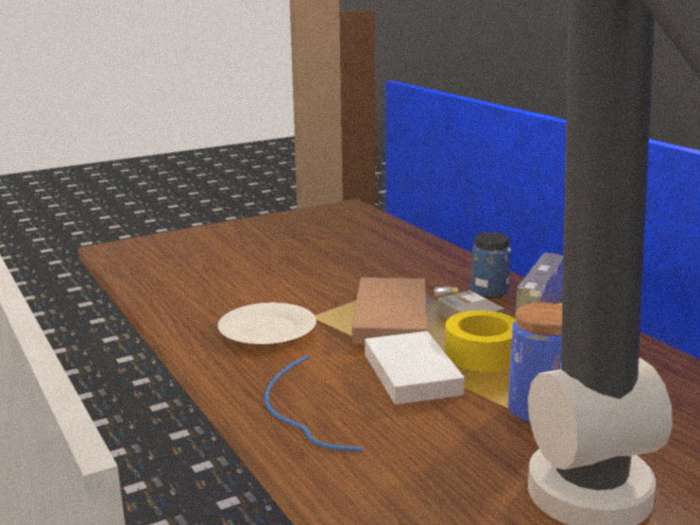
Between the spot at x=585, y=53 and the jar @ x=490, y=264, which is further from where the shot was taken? the jar @ x=490, y=264
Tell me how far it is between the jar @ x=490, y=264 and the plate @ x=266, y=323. roughly 0.40 meters
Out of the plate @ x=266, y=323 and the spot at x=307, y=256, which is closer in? the plate @ x=266, y=323
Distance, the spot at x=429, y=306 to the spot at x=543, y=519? roughly 0.58 meters
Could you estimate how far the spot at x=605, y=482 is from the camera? roughly 0.91 meters
